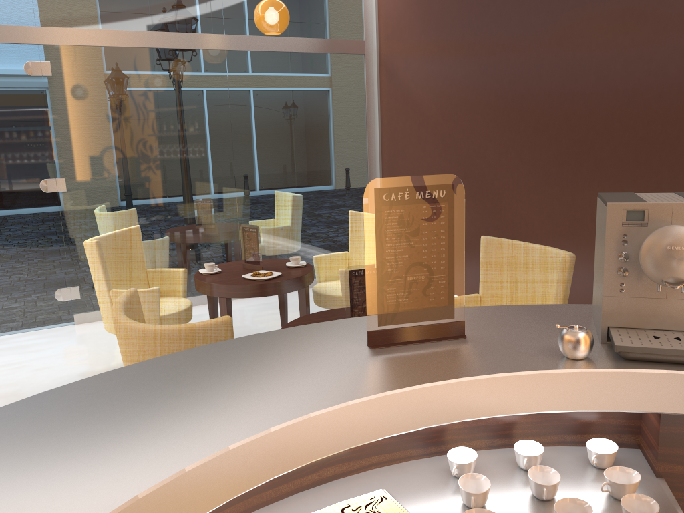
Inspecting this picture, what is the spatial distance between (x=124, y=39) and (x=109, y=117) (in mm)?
707

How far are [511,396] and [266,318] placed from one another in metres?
4.37

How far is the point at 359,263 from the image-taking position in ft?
16.3

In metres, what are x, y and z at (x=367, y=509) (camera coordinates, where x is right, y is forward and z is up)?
(0.06, 1.27, -0.54)

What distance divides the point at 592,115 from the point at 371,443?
3.21 metres

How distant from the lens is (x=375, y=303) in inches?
57.3

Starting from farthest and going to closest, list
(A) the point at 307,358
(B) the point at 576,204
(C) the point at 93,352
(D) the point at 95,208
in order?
(D) the point at 95,208 > (C) the point at 93,352 > (B) the point at 576,204 > (A) the point at 307,358

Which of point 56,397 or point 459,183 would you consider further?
point 459,183

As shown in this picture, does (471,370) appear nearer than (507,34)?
Yes

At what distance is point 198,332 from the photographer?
6.68 feet

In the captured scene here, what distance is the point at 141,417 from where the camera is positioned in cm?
113

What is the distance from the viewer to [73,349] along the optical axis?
16.0 feet

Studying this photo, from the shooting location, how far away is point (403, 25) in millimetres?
5931

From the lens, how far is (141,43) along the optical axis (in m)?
5.41

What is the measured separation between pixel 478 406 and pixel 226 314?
2.96 meters

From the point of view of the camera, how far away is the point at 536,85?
4.37 metres

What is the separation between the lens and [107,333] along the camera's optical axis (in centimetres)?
524

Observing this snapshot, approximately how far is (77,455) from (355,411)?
504 millimetres

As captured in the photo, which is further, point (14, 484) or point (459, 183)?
point (459, 183)

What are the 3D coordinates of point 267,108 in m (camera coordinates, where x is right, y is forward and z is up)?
(-0.76, 6.05, 1.51)

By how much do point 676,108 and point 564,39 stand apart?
1.12 m

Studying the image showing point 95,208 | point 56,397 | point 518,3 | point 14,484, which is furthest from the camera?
point 95,208

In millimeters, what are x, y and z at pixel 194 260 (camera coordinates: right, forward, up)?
(-1481, 5956, -37)
